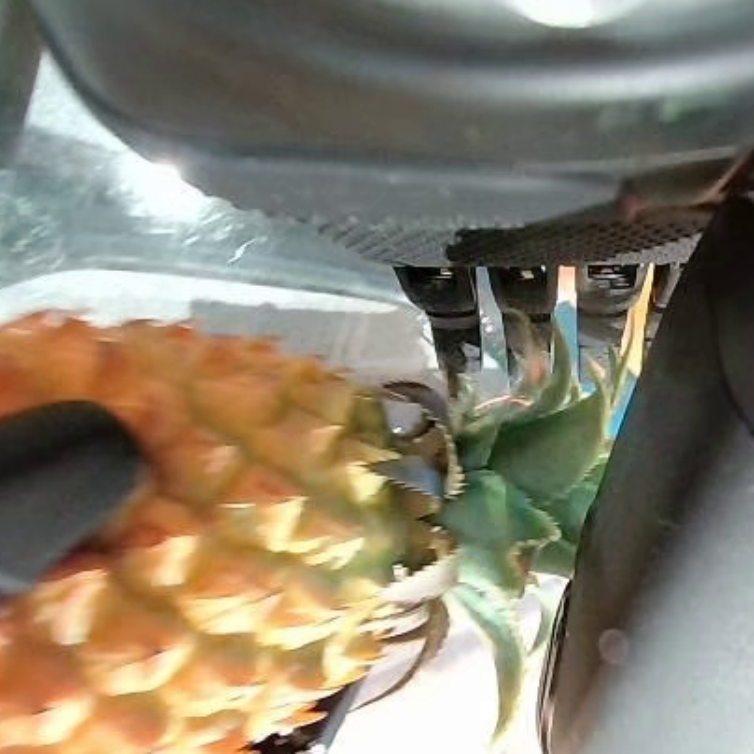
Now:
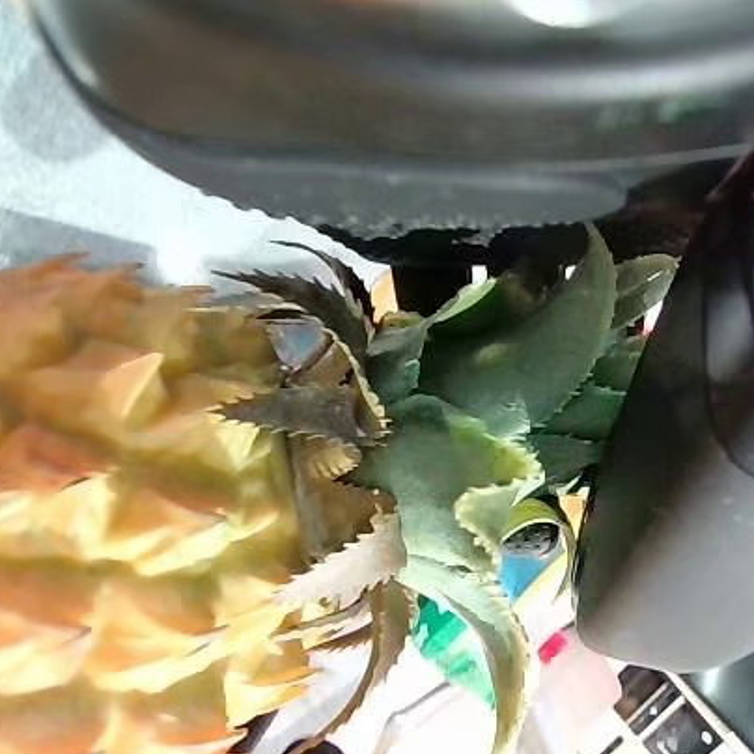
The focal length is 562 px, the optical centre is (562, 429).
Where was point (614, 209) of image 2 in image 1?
on the gripper
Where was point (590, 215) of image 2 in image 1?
on the gripper
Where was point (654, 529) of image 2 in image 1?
on the gripper
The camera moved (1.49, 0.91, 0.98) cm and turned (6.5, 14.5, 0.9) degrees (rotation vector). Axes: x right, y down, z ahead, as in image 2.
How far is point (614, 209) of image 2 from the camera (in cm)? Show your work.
Match in image 1: it moves with the camera, so can't triangulate
Depth ≈ 6.5 cm
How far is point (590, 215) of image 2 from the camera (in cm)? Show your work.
Match in image 1: it moves with the camera, so can't triangulate
Depth ≈ 6.6 cm
